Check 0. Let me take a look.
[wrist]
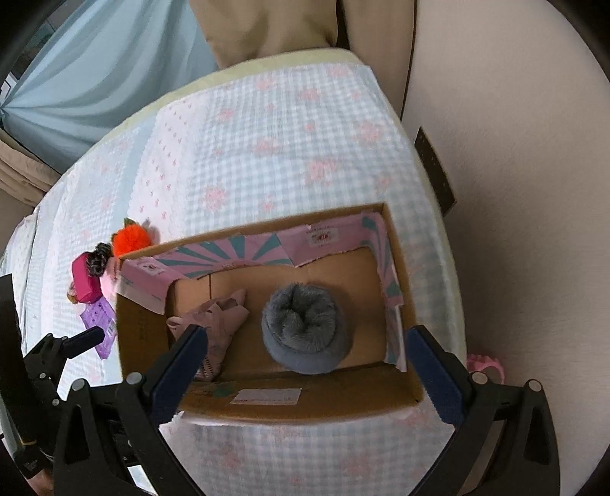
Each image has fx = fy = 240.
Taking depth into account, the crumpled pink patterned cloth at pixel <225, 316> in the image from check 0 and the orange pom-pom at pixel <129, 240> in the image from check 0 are 0.220 m apart.
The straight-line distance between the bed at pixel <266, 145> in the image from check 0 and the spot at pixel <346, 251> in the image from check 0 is 0.231 m.
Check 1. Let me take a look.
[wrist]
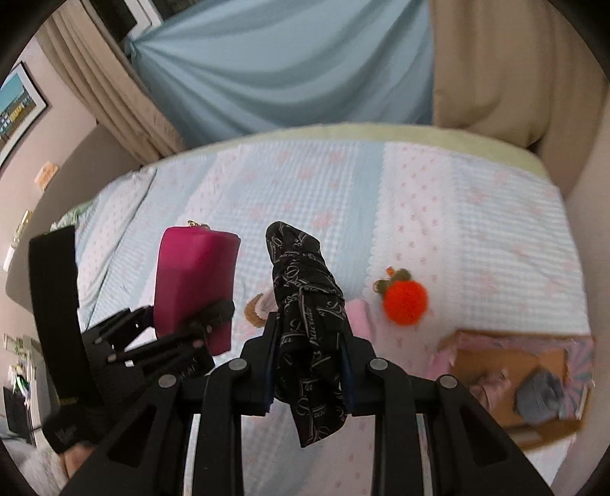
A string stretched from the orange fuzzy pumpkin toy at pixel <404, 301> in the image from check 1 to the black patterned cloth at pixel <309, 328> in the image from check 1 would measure 0.271 m.
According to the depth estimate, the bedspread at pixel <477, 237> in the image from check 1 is 0.378 m from the camera.
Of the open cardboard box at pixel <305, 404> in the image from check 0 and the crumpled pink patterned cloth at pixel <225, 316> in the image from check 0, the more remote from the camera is the crumpled pink patterned cloth.
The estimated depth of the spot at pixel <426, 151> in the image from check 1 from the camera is 0.505 m.
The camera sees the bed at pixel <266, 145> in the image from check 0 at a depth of 0.361 m.
